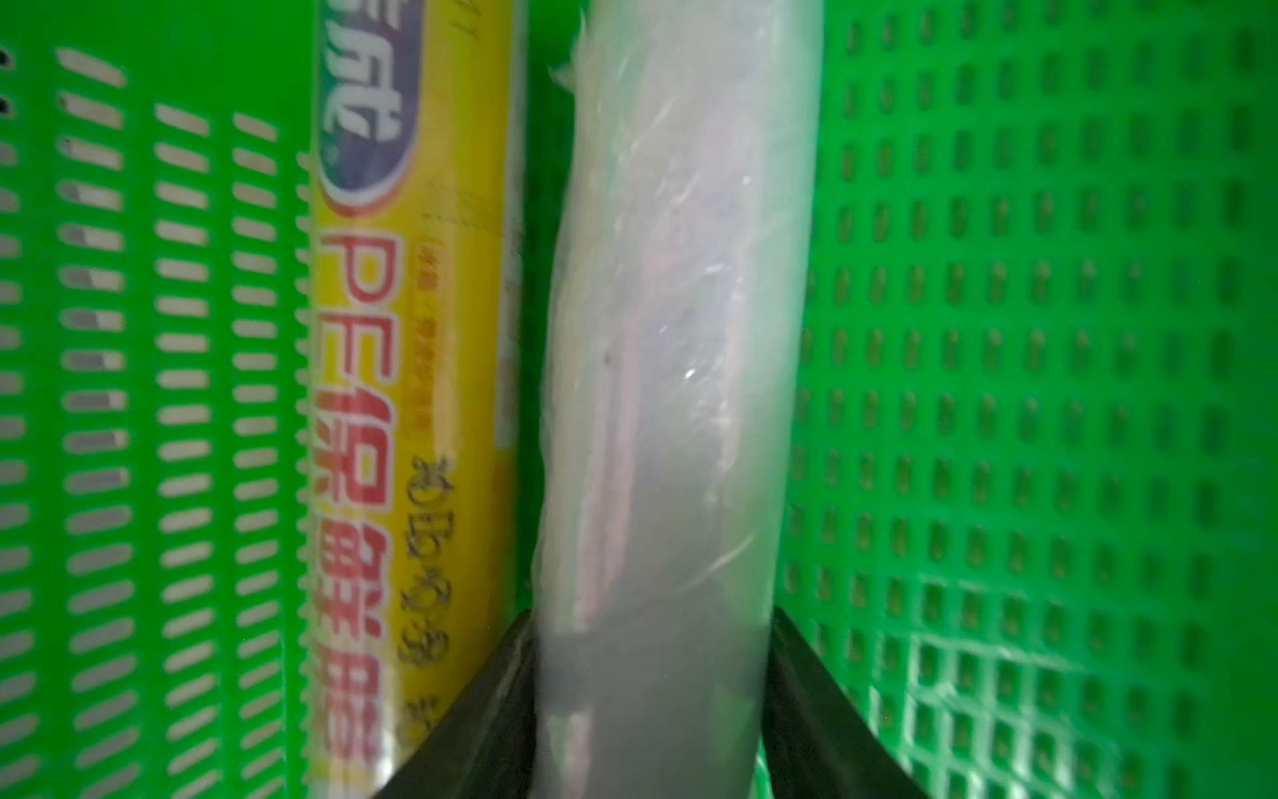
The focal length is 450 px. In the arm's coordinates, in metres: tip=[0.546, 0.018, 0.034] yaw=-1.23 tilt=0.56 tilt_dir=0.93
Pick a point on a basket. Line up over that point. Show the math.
Basket: at (1036, 346)
Going straight down, the gripper lands at: (644, 635)
Offset right in the picture ≈ 0.072 m
Offset up in the picture ≈ 0.057 m
Picture right, in the arm's axes = (cos(yaw), sin(yaw)) = (cos(-1.23), sin(-1.23)) = (0.334, -0.942)
Picture up, in the arm's axes = (-sin(yaw), cos(yaw)) = (0.942, 0.334)
Move = offset right · picture right + offset up · picture up = 0.072 · (0.334, -0.942) + 0.057 · (0.942, 0.334) = (0.078, -0.049) m
Goal = tip + move = (0.546, 0.018) + (0.078, -0.049) = (0.624, -0.031) m
Distance to move = √(0.078² + (-0.049)²) = 0.092 m
Lined up before moving (within 0.02 m)? 0.092 ≥ 0.02, so no
